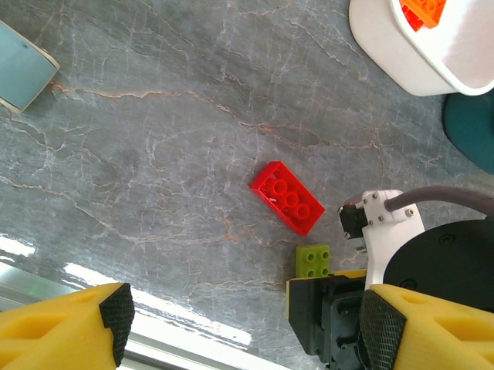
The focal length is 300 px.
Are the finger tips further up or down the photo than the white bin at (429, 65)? Down.
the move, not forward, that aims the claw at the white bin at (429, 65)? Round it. 16cm to the right, then 5cm up.
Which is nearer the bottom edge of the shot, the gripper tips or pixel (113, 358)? Pixel (113, 358).
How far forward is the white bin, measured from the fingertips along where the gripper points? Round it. 21cm.
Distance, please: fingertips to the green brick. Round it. 20cm.
